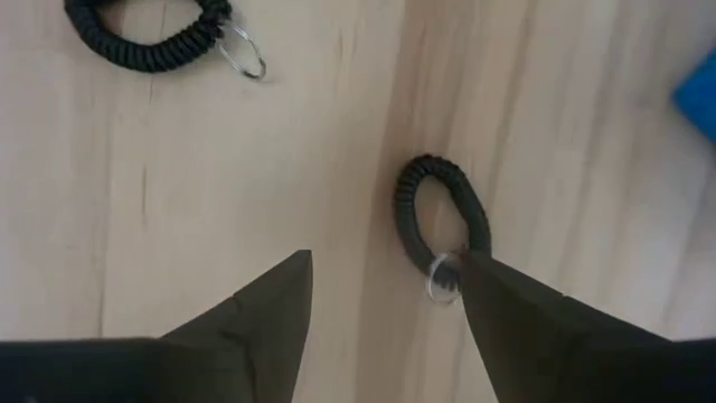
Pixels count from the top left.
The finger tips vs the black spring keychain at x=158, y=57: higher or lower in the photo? lower
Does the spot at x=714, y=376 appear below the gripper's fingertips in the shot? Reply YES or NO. YES
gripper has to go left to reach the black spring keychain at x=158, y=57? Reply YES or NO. YES
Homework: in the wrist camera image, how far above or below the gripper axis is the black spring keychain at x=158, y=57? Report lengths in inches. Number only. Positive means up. 2.3
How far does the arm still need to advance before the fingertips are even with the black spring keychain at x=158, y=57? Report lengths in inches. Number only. 2.0
